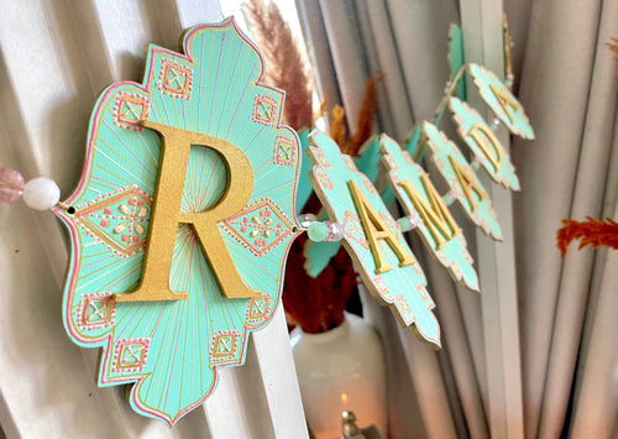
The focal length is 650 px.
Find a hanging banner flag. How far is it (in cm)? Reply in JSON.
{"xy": [181, 219], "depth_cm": 31.1}
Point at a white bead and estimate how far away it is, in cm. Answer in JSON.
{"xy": [41, 193], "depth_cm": 27.1}
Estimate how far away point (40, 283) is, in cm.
29.7
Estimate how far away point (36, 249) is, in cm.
29.8
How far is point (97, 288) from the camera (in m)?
0.29
